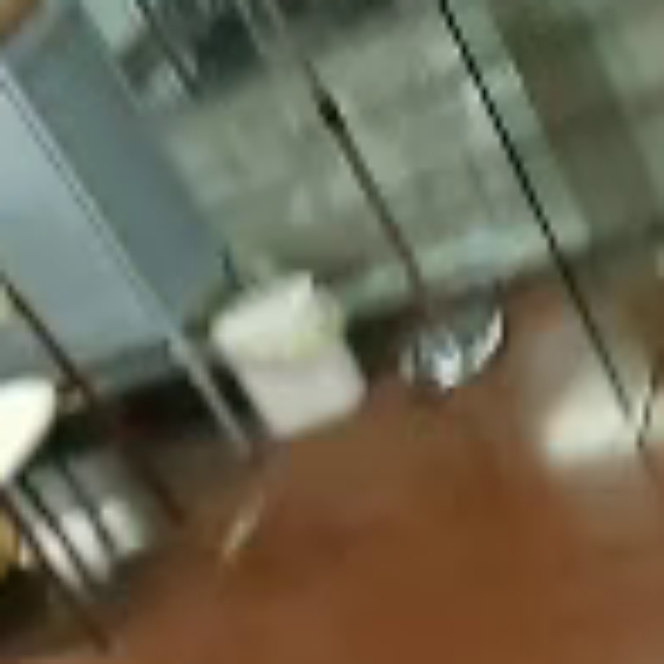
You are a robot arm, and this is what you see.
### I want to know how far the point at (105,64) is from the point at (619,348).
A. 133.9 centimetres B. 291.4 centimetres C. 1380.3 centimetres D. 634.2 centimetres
A.

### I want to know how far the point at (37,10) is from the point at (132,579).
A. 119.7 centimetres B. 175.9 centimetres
A.

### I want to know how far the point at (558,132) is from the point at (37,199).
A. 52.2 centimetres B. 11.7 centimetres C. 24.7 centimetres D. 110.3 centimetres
D.

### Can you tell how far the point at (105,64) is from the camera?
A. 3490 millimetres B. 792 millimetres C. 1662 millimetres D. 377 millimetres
A.

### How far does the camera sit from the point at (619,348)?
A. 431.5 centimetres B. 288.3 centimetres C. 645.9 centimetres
B.

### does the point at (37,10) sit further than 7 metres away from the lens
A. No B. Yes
A.

